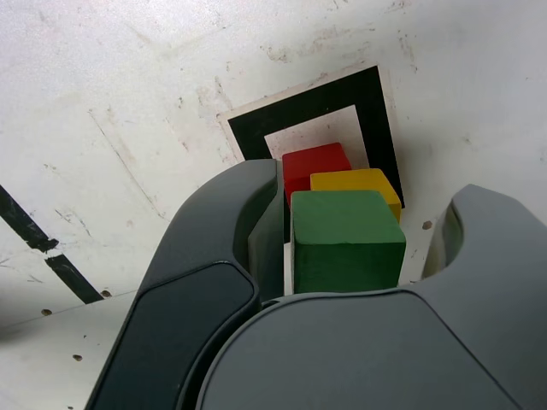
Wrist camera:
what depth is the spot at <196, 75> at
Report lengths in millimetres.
202
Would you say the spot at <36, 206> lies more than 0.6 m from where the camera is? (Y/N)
N
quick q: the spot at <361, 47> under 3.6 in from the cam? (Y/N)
N
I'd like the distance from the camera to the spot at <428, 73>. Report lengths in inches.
8.0
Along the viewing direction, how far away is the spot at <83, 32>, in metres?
0.189
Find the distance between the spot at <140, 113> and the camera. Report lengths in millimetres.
213
